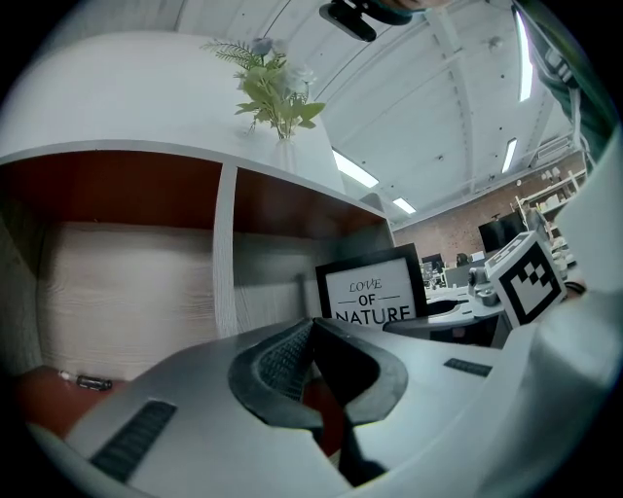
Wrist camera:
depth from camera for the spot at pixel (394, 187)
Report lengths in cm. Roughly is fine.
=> About 381 cm
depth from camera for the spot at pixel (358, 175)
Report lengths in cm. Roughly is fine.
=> About 244 cm
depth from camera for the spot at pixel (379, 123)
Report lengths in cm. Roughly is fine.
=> About 191 cm
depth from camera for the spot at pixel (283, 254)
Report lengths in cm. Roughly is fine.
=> About 33 cm
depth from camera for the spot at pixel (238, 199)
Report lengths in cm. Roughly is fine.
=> About 19 cm
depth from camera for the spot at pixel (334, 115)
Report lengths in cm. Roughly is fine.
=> About 177 cm
